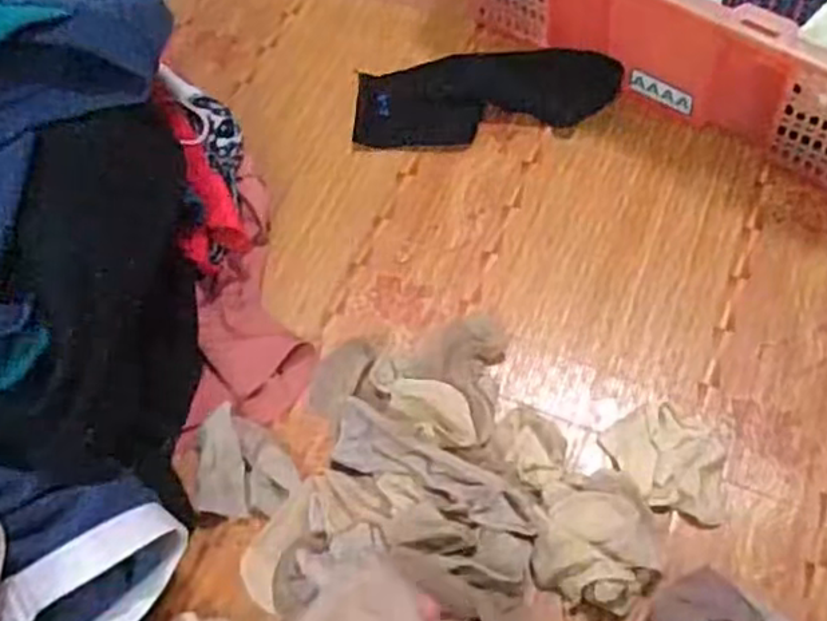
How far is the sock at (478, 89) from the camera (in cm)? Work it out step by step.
Edges: (356, 108), (621, 91)
Real span ≈ 24.3 cm
Apparent span = √((621 − 356)² + (108 − 91)²) = 266 px
Focal length ≈ 840 px
Depth = focal length × real span ÷ apparent span = 840 × 24.3 ÷ 266 = 76.7 cm
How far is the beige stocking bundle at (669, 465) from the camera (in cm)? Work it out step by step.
Edges: (626, 415), (722, 521)
Real span ≈ 10.4 cm
Apparent span = √((722 − 626)² + (521 − 415)²) = 143 px
Depth = focal length × real span ÷ apparent span = 840 × 10.4 ÷ 143 = 61.1 cm
